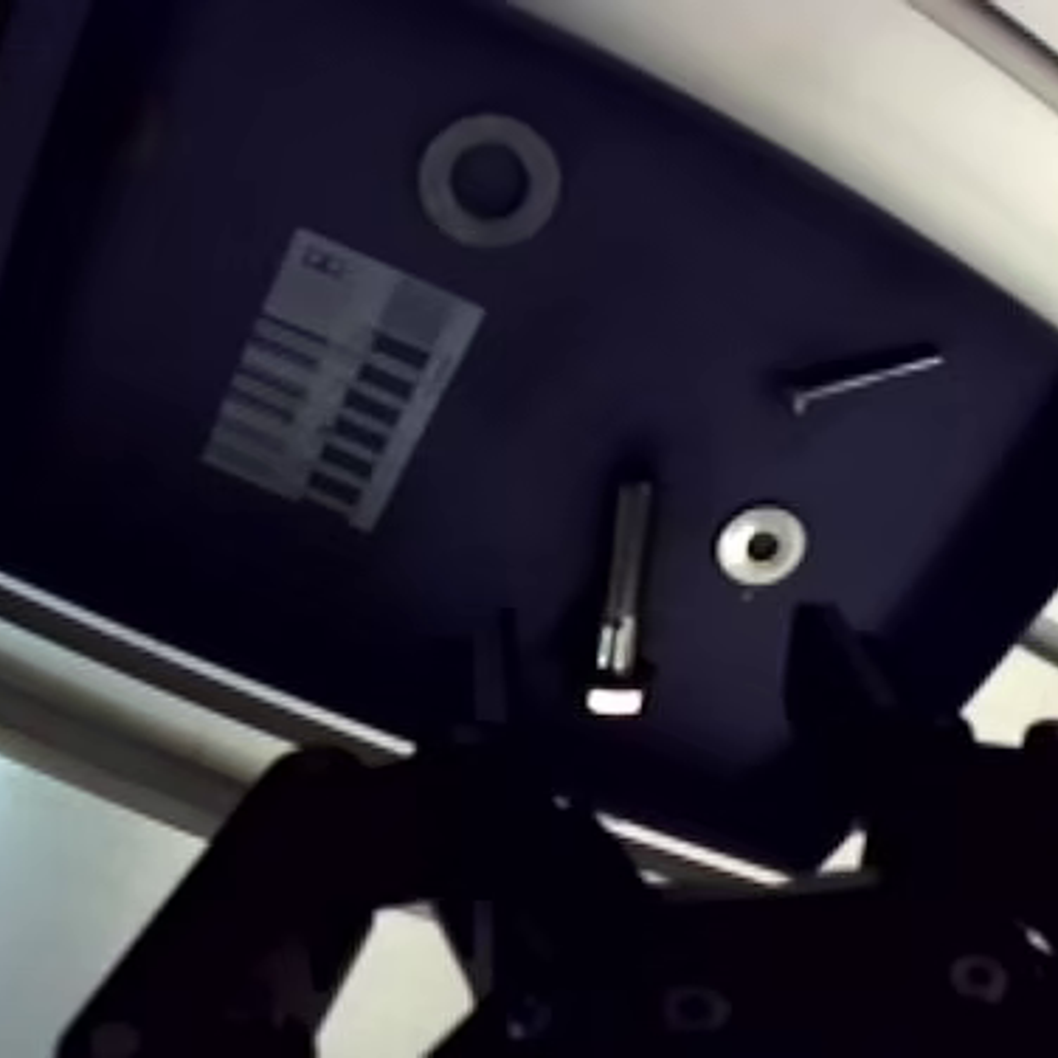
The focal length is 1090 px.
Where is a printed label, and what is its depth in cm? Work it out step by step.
Pixel: (344, 375)
Edge pixels: (249, 343), (427, 421)
Size in the image = sqrt((427 - 249)^2 + (421 - 343)^2) = 194 px
Physical size ≈ 3.5 cm
Distance from the camera = focal length * physical size / size in the image = 1090 * 3.5 / 194 = 19.7 cm
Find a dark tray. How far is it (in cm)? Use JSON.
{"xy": [125, 251], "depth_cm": 18.1}
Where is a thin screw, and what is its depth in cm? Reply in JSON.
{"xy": [862, 381], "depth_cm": 18.6}
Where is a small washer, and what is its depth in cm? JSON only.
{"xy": [763, 544], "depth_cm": 20.7}
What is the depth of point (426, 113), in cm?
16.9
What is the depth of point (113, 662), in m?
0.24
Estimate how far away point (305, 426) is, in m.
0.20
